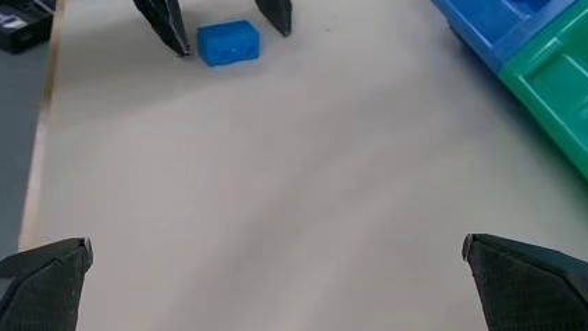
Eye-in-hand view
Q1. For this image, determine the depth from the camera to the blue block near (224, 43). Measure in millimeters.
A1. 296

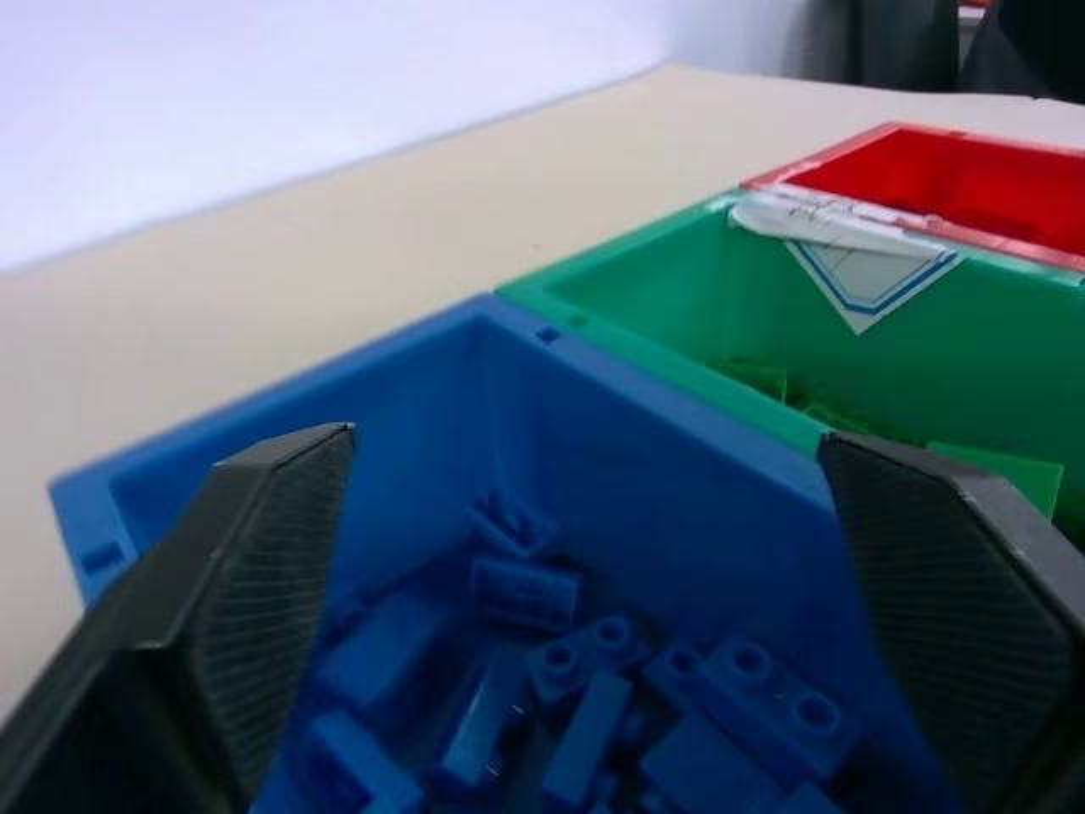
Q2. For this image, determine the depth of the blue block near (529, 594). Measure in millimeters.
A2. 193

